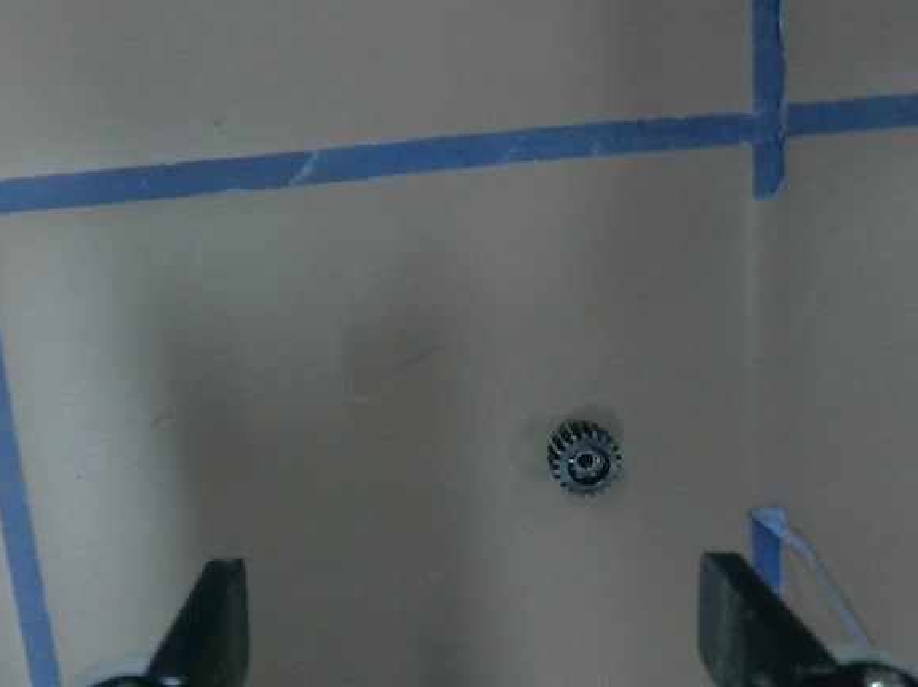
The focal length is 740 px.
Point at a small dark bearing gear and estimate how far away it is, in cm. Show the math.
Pixel: (586, 462)
Edges: (556, 431), (610, 484)
Size in the image = √((610 - 556)² + (484 - 431)²) = 76 px
Actual size ≈ 2.4 cm
Depth = focal length · actual size / size in the image = 740 · 2.4 / 76 = 23.4 cm
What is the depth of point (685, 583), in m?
0.246
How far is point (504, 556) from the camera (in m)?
0.243
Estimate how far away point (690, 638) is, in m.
0.249
